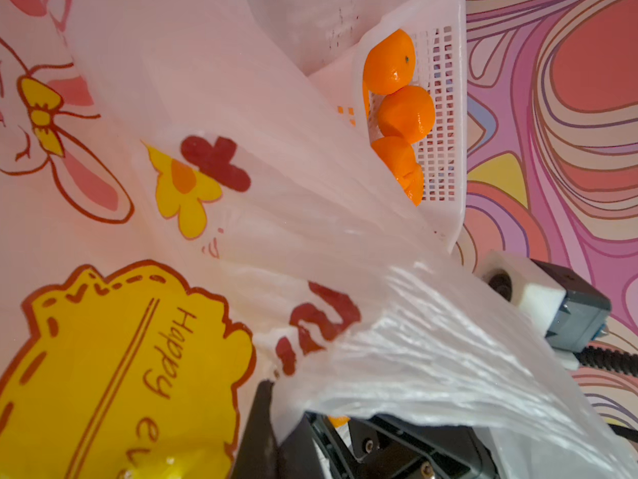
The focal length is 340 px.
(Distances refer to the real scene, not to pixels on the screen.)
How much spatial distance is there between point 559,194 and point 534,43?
24.7cm

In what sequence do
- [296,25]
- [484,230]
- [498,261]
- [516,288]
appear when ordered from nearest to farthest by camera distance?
[516,288] → [498,261] → [296,25] → [484,230]

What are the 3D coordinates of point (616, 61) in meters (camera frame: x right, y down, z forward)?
(0.446, -0.257, 0.568)

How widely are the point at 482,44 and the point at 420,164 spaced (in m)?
0.283

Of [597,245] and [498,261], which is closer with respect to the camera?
[498,261]

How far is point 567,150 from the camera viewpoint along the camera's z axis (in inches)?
24.02

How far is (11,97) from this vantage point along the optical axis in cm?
13.4

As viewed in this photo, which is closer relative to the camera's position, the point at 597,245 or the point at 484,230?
the point at 597,245

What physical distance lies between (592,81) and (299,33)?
1.651ft

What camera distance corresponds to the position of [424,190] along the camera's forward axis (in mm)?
603

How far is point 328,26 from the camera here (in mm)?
391

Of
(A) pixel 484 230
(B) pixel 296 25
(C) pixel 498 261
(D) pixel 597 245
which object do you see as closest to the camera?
(C) pixel 498 261

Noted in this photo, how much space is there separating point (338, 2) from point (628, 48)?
0.466 metres

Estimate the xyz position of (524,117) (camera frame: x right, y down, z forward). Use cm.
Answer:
(35.2, -20.3, 63.9)

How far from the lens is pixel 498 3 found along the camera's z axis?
64.6cm

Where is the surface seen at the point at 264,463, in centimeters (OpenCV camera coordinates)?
(-1.1, 4.0, 6.9)

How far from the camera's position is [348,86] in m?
0.293

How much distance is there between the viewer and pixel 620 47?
0.564m

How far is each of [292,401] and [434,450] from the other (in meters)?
0.118

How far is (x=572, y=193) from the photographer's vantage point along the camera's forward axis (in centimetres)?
61.2

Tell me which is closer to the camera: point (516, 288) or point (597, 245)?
point (516, 288)

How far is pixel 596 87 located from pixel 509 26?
172 millimetres

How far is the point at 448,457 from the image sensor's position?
0.177 metres
